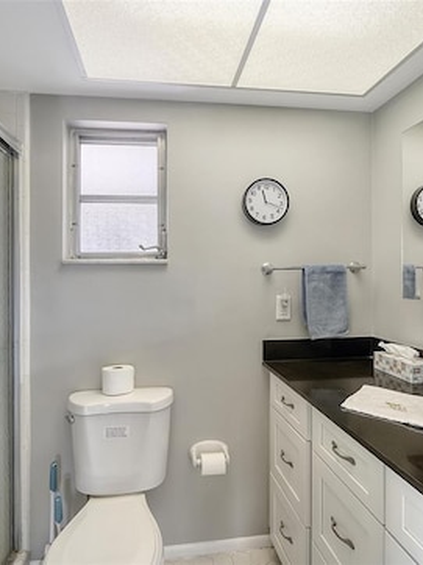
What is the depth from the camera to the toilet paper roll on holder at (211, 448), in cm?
181.3
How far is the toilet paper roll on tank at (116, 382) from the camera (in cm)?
166.5
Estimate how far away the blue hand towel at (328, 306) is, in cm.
187.2
